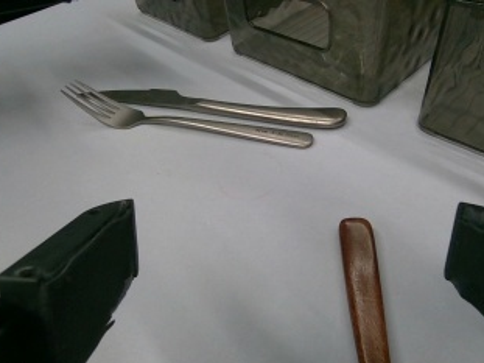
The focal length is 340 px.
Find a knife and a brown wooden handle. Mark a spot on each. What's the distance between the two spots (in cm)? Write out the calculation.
Knife: pixel (304, 117), depth ≈ 22.4 cm
Brown wooden handle: pixel (357, 234), depth ≈ 15.9 cm
Difference across the image ≈ 7.0 cm
Depth difference = 22.4 − 15.9 = 6.5 cm
Total distance = √(difference across the image² + depth difference²) = √(7.0² + 6.5²) = 9.6 cm
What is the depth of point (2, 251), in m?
0.19
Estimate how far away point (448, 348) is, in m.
0.13
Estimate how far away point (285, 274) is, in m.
0.16
